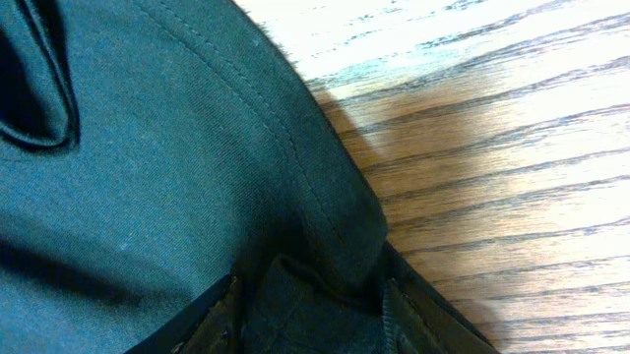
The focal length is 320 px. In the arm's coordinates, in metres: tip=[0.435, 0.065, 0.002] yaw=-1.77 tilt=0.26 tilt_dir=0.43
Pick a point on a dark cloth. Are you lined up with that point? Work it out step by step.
Dark cloth: pixel (182, 181)
Spot straight below the gripper: (311, 292)
Error right in the picture ≈ -0.039 m
Error up in the picture ≈ 0.032 m
Picture right, in the arm's axes = (cos(yaw), sin(yaw)) = (cos(-1.77), sin(-1.77)) = (-0.198, -0.980)
Picture up, in the arm's axes = (-sin(yaw), cos(yaw)) = (0.980, -0.198)
Move = error right × picture right + error up × picture up = -0.039 × (-0.198, -0.980) + 0.032 × (0.980, -0.198) = (0.039, 0.032) m
New position = tip + move = (0.435, 0.065) + (0.039, 0.032) = (0.474, 0.097) m
Length of the move = √(0.039² + 0.032²) = 0.050 m
Lined up (within 0.02 m)? 0.050 ≥ 0.02, so no
